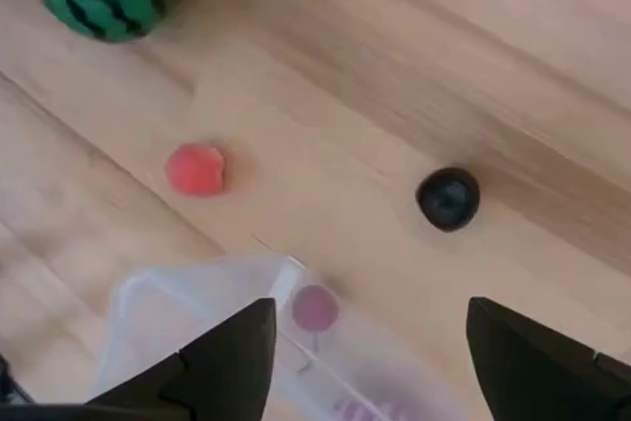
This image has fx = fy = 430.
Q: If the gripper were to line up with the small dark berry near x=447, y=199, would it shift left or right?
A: right
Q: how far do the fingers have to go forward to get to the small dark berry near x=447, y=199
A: 3 inches
